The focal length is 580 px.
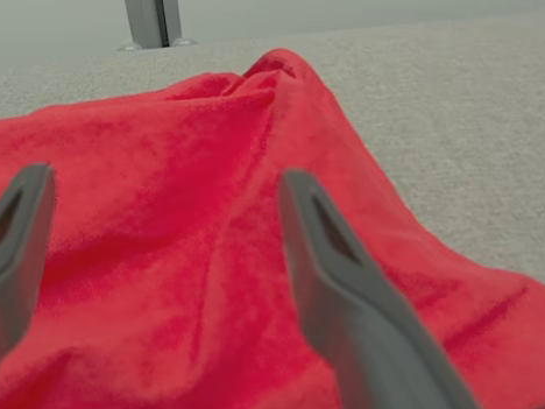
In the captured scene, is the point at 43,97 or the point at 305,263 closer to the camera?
the point at 305,263

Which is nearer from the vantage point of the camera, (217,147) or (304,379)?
(304,379)

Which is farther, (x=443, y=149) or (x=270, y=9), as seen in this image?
(x=270, y=9)

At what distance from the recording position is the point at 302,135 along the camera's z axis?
8.53 inches

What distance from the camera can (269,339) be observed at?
181mm

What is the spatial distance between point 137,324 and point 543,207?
0.553 ft

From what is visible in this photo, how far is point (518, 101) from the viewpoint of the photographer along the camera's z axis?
31.2 cm

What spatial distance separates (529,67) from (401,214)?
0.610ft

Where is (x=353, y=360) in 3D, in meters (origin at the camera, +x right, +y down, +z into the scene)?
(0.010, 0.020, 0.078)

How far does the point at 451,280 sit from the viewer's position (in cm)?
18.9

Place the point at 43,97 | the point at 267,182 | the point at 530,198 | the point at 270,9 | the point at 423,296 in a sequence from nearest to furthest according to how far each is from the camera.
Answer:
1. the point at 423,296
2. the point at 267,182
3. the point at 530,198
4. the point at 43,97
5. the point at 270,9

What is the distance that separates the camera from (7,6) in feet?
2.10

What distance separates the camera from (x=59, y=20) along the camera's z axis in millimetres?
656

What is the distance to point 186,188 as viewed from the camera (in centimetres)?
21.8

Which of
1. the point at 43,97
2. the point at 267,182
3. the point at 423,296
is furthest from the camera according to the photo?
the point at 43,97

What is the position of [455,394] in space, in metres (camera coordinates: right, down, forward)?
(0.021, 0.022, 0.072)

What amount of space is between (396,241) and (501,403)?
56 millimetres

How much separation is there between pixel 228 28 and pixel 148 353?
56.8 centimetres

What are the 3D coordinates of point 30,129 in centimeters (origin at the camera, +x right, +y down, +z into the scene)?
(-10.6, -3.2, 23.5)

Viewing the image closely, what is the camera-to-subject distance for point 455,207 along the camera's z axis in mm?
248

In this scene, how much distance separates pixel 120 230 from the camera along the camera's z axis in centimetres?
20.7

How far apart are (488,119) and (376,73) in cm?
7.3

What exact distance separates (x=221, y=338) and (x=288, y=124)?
87mm
